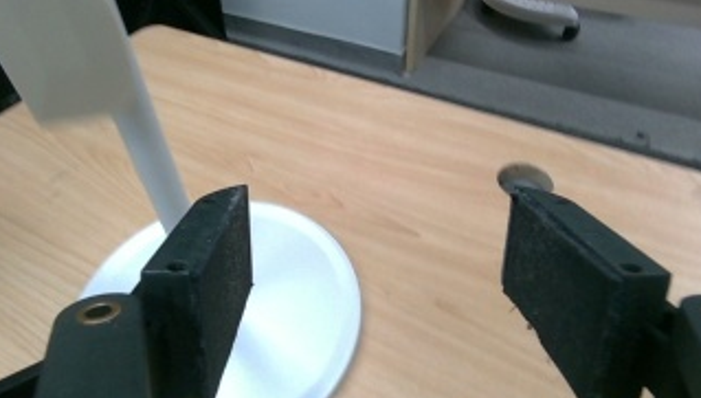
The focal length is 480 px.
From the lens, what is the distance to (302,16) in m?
1.698

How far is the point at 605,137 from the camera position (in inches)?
57.03

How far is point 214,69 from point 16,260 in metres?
0.312

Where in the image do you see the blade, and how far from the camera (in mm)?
[38,18], 164 mm

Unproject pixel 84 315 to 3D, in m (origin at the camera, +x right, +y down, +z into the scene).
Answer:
(-0.036, 0.016, 0.064)

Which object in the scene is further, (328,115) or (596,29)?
(596,29)

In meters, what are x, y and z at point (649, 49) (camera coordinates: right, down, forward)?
(1.118, -0.561, 1.795)

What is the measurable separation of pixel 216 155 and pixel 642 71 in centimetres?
173.7

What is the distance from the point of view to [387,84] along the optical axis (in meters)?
1.675

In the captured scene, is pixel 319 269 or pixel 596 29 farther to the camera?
pixel 596 29

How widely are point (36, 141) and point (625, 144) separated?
148.0 cm

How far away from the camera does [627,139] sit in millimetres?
1442

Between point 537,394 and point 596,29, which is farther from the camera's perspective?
point 596,29

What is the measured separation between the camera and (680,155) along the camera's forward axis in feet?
4.568

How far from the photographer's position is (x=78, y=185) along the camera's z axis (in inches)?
17.46

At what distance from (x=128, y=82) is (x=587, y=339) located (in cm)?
19.2

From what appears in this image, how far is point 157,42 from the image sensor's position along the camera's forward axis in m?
0.637

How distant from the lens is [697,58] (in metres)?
1.748
